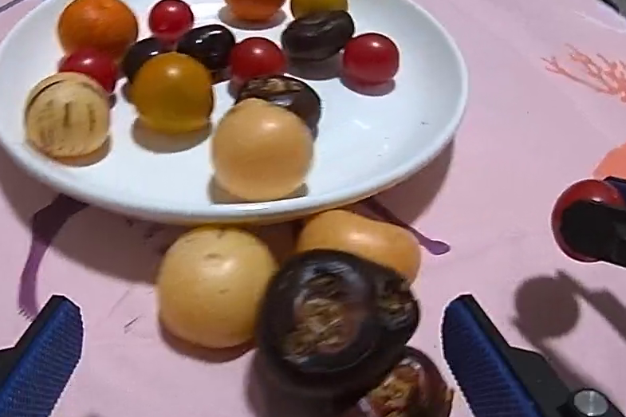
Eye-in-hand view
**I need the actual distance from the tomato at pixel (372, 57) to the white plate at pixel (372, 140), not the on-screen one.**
approximately 51 millimetres

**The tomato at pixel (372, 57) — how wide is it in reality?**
approximately 31 millimetres

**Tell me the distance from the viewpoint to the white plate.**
approximately 236 millimetres

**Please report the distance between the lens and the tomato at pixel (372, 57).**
approximately 256 millimetres

